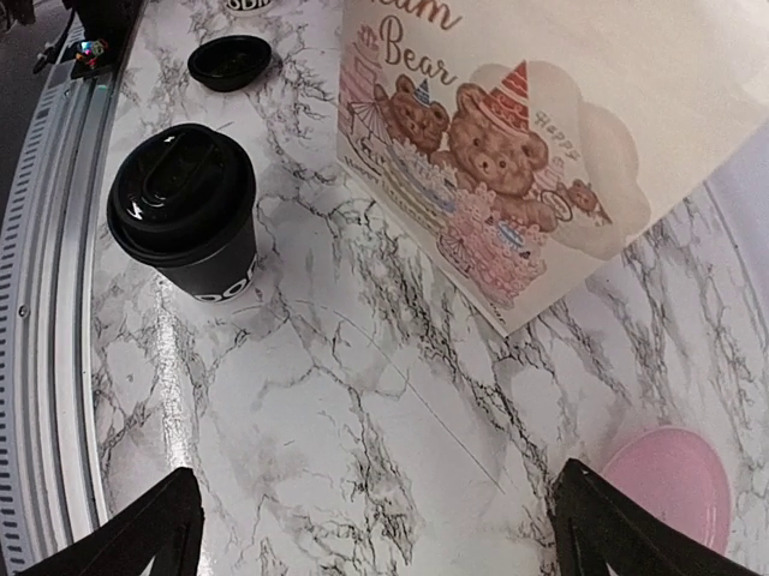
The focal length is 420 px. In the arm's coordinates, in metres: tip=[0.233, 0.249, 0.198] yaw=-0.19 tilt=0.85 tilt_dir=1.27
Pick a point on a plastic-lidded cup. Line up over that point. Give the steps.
Plastic-lidded cup: pixel (183, 195)
Going straight down, the gripper lands at: (343, 464)
Gap right in the picture ≈ -0.089 m
Gap up in the picture ≈ 0.130 m
Picture right, in the arm's axes = (cos(yaw), sin(yaw)) = (cos(-0.19), sin(-0.19)) = (0.982, -0.189)
Picture up, in the arm's axes = (-sin(yaw), cos(yaw)) = (0.189, 0.982)
Move = gap right * picture right + gap up * picture up = -0.089 * (0.982, -0.189) + 0.130 * (0.189, 0.982) = (-0.063, 0.144) m
New position = tip + move = (0.233, 0.249) + (-0.063, 0.144) = (0.170, 0.393) m
Distance to move = sqrt((-0.063)^2 + 0.144^2) = 0.157 m
Lined up already (within 0.02 m)? 0.157 >= 0.02, so no
